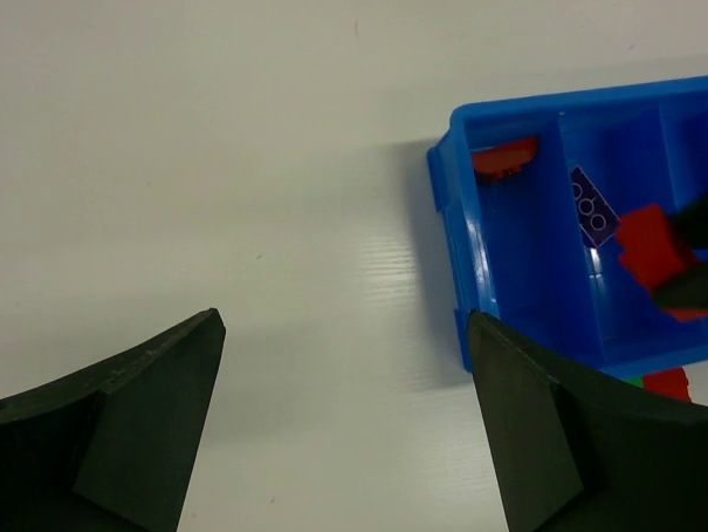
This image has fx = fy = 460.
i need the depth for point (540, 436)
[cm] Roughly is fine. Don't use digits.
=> nine centimetres
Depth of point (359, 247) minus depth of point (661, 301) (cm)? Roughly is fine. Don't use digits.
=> fifteen centimetres
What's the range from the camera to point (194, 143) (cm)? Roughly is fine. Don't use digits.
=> thirty-six centimetres
